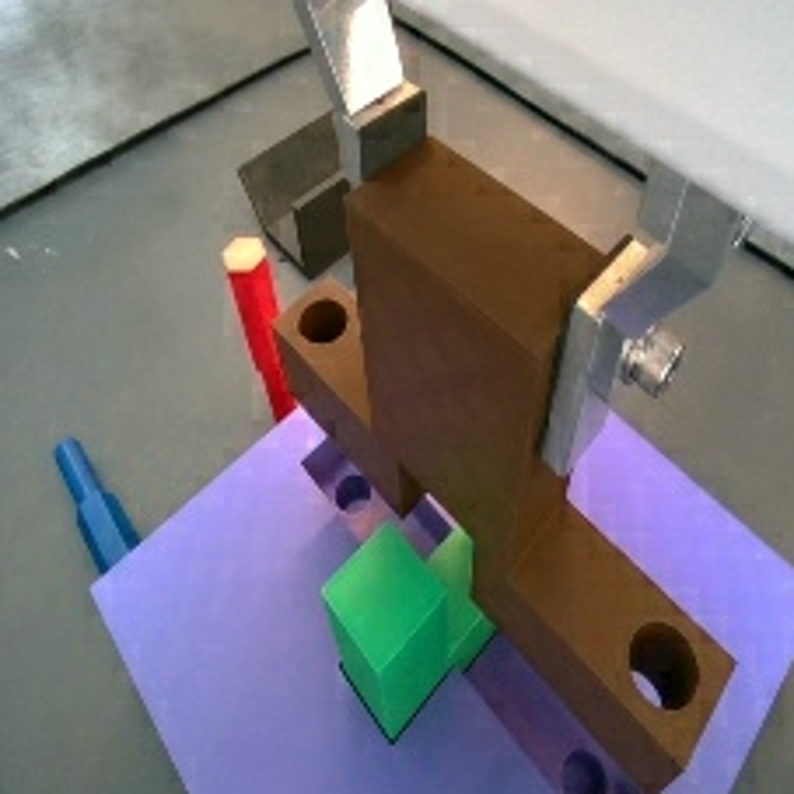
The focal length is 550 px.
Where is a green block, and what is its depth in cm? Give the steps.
Location: (386, 610)
Edges: (348, 561), (432, 686)
Span in pixels = √((432 − 348)² + (686 − 561)²) = 151 px
Actual span ≈ 5.2 cm
Depth = focal length × actual span ÷ span in pixels = 550 × 5.2 ÷ 151 = 18.9 cm
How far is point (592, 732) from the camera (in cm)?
17.7
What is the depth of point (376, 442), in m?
0.199
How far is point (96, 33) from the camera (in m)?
0.483
